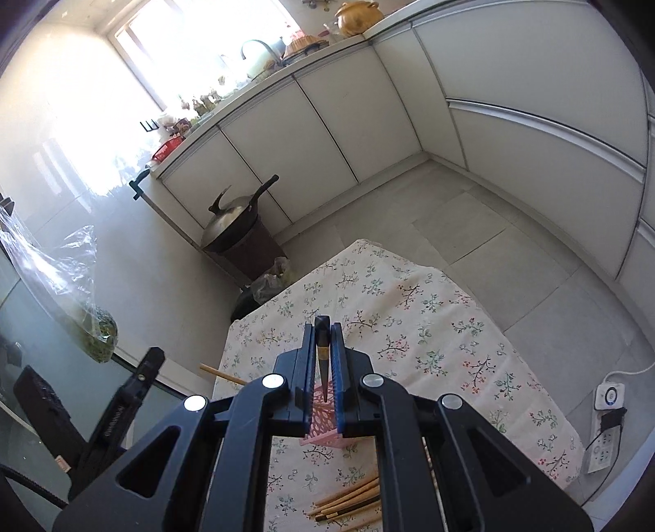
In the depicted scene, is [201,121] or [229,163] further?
[201,121]

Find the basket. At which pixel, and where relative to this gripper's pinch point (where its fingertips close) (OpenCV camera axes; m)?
(321,440), offset (-0.003, 0.179, 0.138)

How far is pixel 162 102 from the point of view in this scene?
1.21 meters

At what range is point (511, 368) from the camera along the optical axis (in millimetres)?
261

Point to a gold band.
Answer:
(323,356)

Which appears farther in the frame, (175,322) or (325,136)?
(325,136)

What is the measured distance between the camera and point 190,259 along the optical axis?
1.00 metres

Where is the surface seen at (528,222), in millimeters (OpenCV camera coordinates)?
(712, -166, 651)

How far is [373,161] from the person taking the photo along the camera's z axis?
117.1cm

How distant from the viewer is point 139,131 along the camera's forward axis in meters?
0.96

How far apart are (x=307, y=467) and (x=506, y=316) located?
589 millimetres

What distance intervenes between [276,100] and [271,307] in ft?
2.92

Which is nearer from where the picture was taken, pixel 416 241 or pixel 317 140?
pixel 416 241

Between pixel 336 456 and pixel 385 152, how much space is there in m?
1.25

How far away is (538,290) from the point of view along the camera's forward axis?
0.51 m

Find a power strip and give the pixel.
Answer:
[602,446]

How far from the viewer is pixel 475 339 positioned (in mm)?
323

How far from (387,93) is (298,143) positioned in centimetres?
49.9

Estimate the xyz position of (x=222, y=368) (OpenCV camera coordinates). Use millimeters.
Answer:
(-259, 250, 573)

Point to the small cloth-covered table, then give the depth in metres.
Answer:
(409,310), 0.428 metres

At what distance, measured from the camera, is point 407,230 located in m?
0.96
